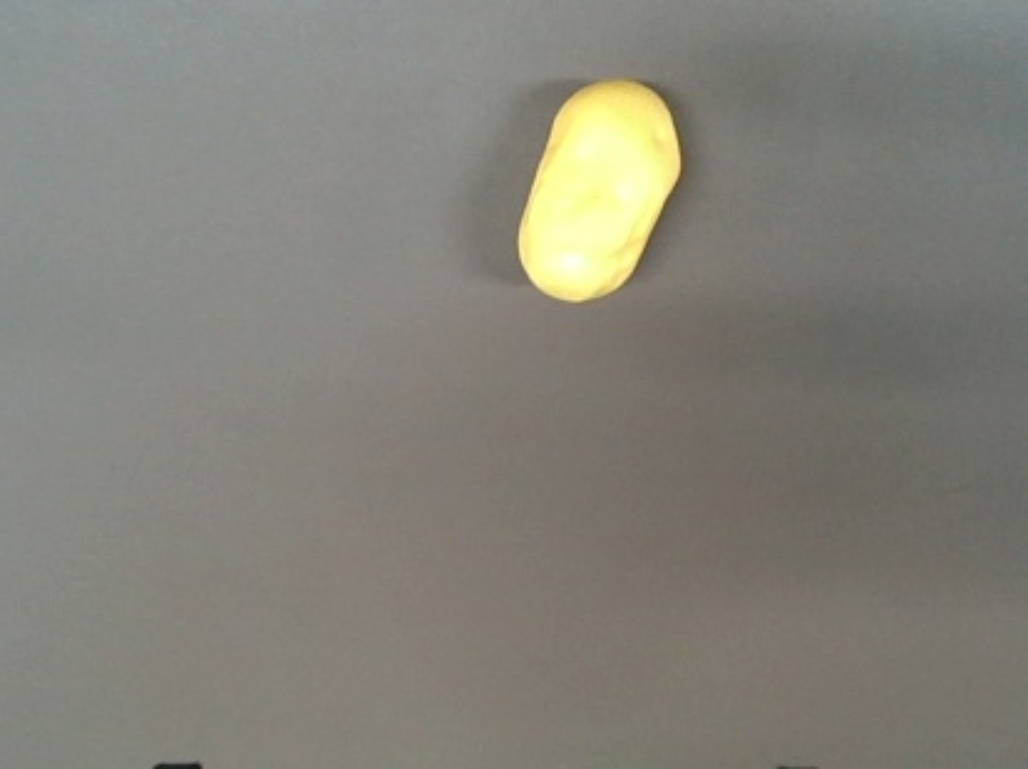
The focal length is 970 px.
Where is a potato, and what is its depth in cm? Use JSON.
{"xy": [602, 189], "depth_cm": 37.2}
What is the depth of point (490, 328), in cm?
45.8
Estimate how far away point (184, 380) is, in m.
0.469
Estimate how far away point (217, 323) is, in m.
0.456
